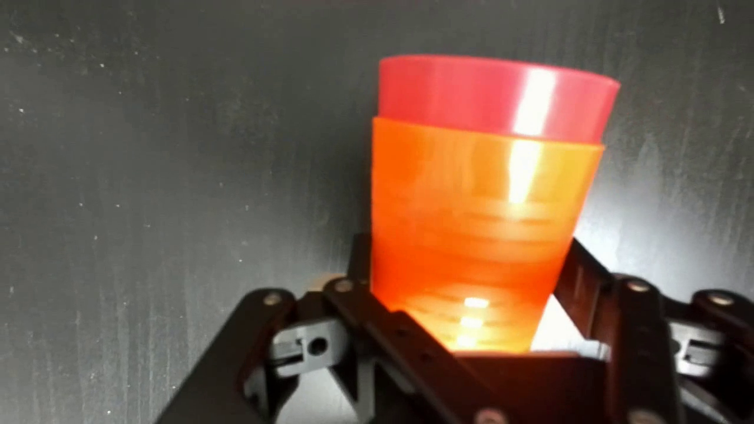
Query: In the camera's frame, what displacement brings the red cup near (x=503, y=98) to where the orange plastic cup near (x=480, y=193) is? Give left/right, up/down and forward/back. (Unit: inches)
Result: 0.2 inches left / 0.9 inches down / 0.3 inches forward
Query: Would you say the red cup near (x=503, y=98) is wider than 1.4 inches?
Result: no
